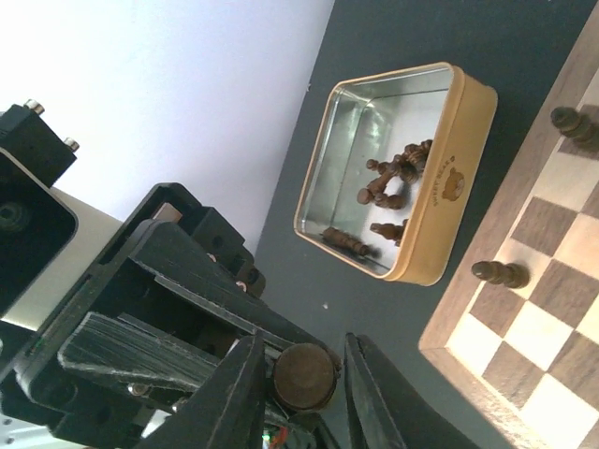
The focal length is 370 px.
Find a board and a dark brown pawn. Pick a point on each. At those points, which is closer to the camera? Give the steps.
Board: at (518, 348), depth: about 22.9 cm
Dark brown pawn: at (387, 201), depth: about 37.1 cm
Compare the depths: 22.9 < 37.1
Closer: board
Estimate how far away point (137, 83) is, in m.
0.580
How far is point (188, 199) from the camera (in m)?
0.167
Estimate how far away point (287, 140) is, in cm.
71.5
